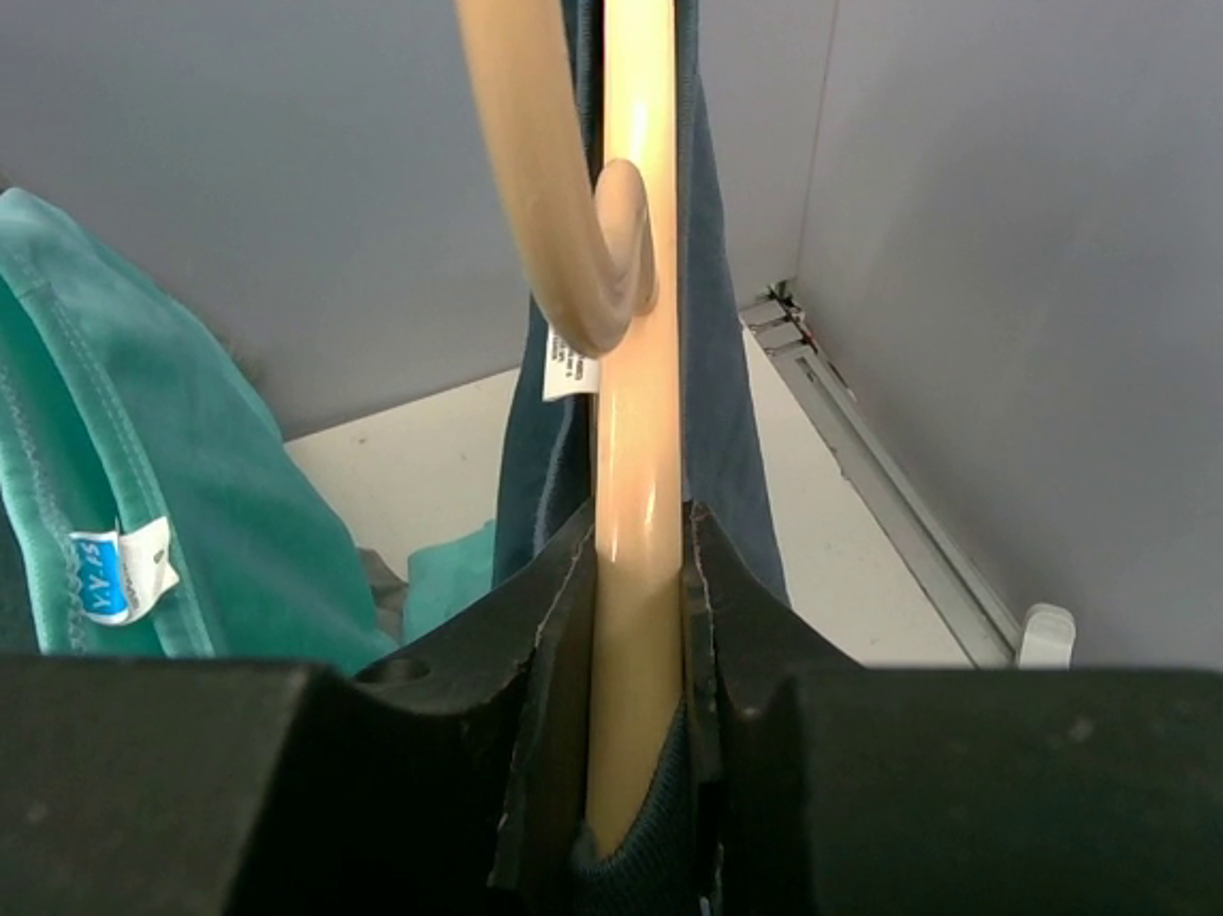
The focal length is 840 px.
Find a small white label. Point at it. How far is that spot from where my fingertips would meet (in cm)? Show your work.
Where the fingertips would meet: pixel (648, 522), depth ≈ 14.9 cm
Small white label: pixel (124, 571), depth ≈ 19.6 cm
Forward = object depth − fingertip depth = 19.6 − 14.9 = 4.7 cm
Right of the fingertips ≈ -12.6 cm
Down from the fingertips ≈ 1.7 cm
Total distance = √(forward² + right² + down²) = √(4.7² + (-12.6)² + 1.7²) = 13.6 cm
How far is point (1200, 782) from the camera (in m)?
0.032
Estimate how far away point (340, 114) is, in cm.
47.9
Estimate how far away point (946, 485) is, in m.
0.626
